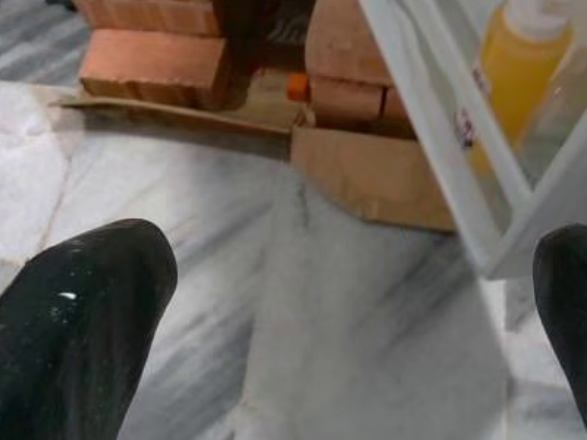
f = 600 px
(1) Please identify which of the spot at <301, 197> and the spot at <445, 56> is nearest the camera.
Solution: The spot at <445, 56>
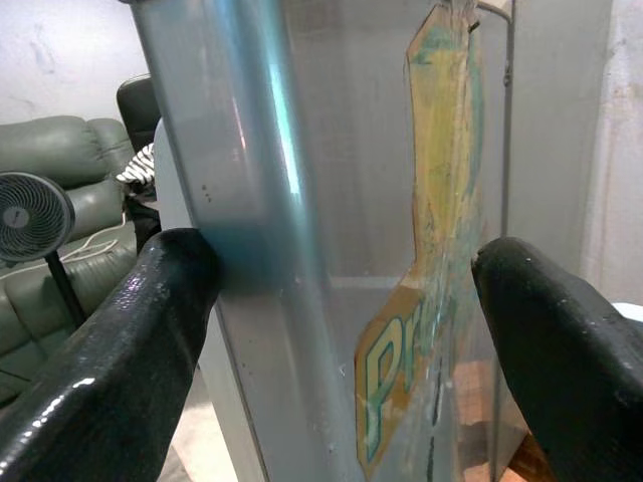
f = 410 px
(2) Please identify which of the spot at <251, 382> and the spot at <298, 89> is nearest the camera.
Solution: The spot at <298, 89>
